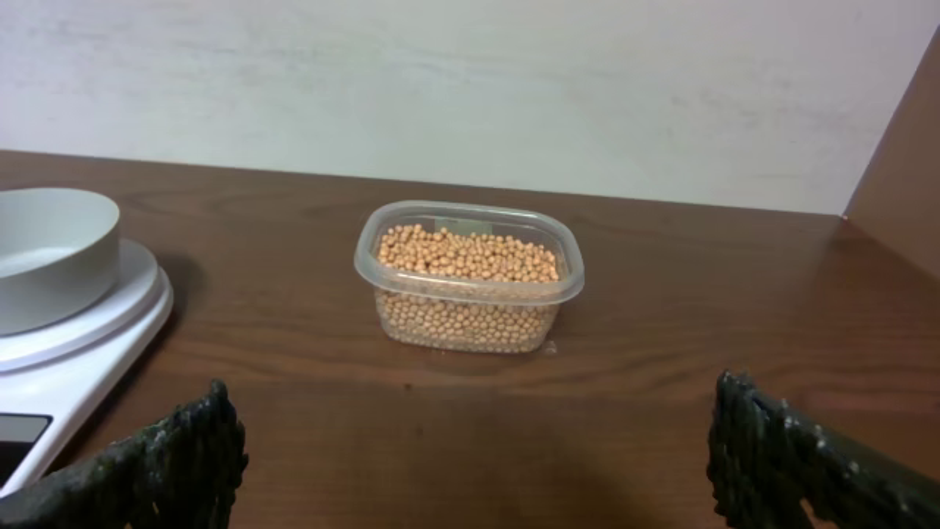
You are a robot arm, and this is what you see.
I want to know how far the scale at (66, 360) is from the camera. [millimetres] 284 millimeters
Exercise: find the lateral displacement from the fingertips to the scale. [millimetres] left by 241 millimeters
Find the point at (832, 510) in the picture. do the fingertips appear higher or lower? higher
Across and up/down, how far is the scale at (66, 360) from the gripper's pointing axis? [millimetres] left by 241 millimeters / down by 101 millimeters
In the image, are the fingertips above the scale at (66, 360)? no
